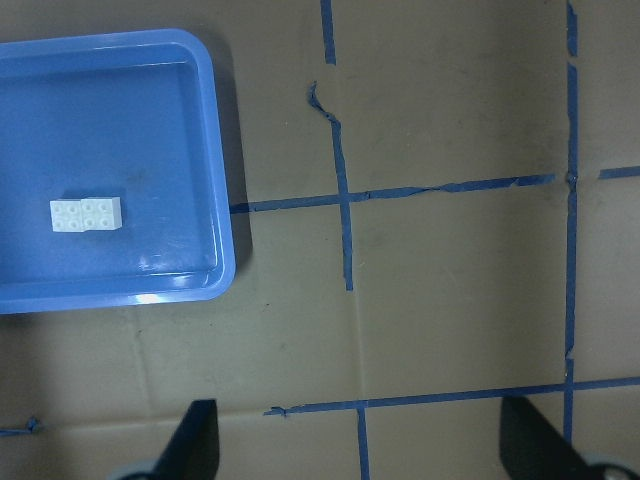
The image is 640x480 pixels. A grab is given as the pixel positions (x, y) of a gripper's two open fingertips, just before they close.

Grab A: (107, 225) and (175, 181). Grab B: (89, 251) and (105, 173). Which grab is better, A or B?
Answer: B

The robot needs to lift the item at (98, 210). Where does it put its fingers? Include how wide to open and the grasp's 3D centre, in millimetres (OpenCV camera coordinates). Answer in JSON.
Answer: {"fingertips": [[87, 188], [93, 238]], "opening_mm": 53, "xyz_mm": [-247, -25, 484]}

